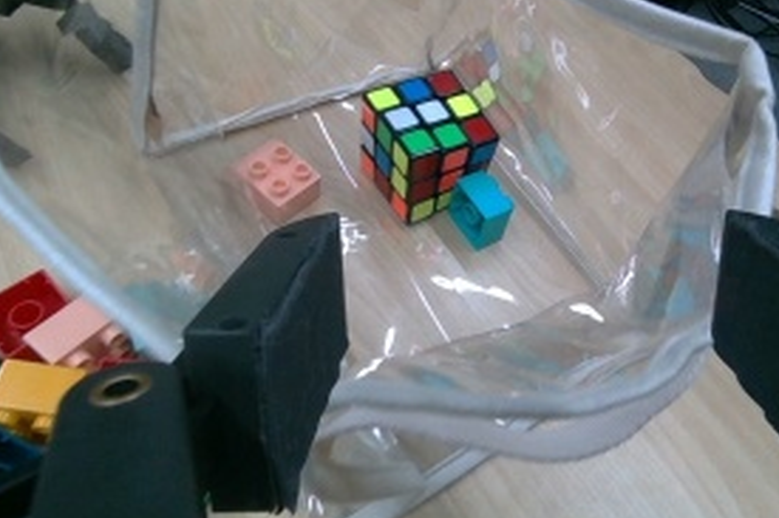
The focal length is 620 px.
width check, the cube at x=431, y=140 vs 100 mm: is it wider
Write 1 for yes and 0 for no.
0
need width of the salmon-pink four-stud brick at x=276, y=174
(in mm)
about 41 mm
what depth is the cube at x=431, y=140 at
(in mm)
about 325 mm
